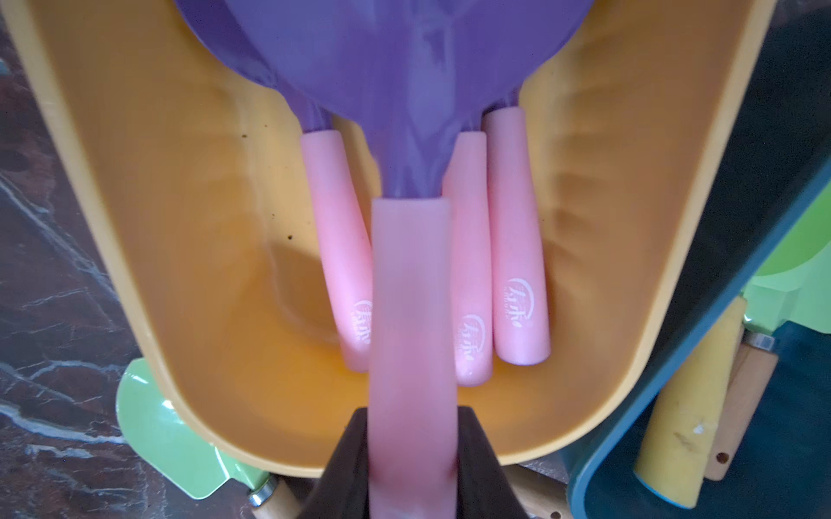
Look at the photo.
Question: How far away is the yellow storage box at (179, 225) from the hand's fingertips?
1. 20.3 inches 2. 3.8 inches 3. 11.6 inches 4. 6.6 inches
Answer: 2

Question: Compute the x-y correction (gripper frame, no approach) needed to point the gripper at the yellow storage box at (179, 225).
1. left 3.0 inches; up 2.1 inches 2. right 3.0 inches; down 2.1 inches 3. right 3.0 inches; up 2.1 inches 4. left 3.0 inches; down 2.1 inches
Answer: 1

